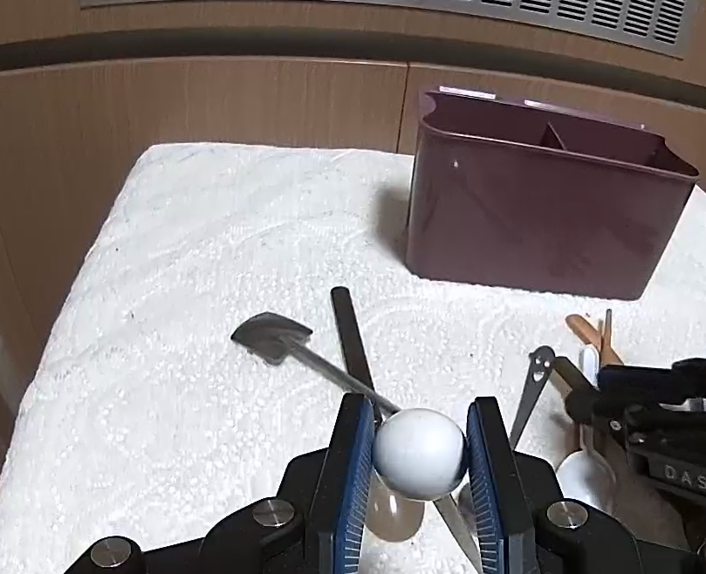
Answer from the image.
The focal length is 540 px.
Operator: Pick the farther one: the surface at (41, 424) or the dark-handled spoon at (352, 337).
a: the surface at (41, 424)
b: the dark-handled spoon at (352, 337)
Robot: b
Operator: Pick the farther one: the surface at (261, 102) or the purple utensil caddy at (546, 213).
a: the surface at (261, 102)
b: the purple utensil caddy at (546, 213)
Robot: a
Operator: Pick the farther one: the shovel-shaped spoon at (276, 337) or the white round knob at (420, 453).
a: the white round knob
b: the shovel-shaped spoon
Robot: b
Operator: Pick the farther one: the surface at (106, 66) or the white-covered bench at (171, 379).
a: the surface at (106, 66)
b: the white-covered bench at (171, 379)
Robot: a
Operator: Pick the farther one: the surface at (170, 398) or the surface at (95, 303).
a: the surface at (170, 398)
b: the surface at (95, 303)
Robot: b
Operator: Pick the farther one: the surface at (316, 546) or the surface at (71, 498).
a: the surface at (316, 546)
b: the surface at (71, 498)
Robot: b
